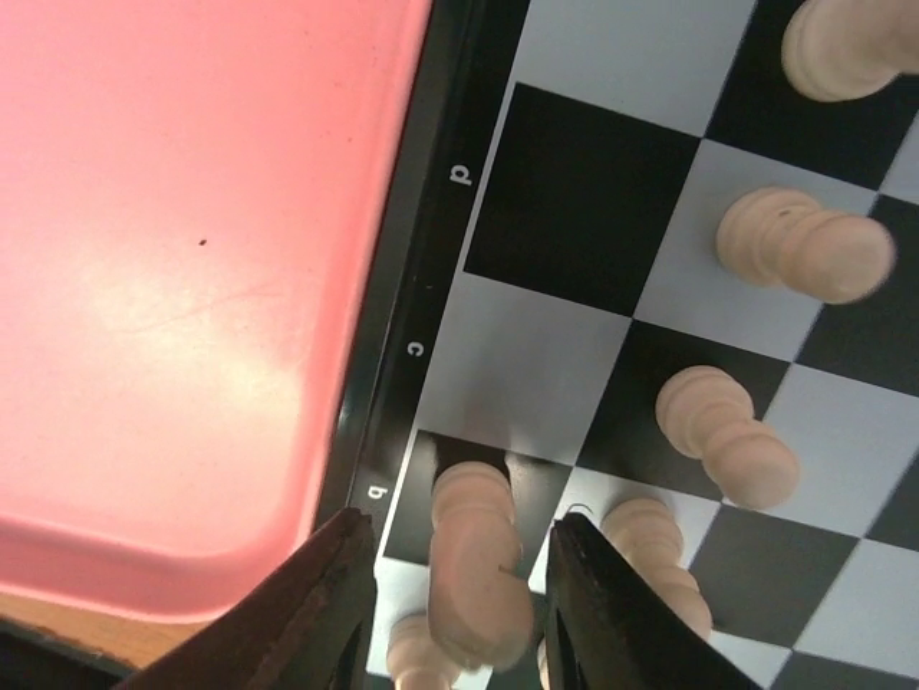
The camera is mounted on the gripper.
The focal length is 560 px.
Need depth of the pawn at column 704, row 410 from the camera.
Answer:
around 95 mm
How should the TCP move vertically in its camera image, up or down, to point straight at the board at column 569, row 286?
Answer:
up
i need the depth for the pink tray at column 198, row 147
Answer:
around 104 mm
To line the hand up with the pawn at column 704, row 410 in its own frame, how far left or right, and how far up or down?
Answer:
right by 40 mm, up by 21 mm
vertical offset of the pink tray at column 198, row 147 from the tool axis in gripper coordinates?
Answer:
up by 60 mm
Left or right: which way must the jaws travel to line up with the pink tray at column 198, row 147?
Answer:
left
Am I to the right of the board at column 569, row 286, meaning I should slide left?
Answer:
no
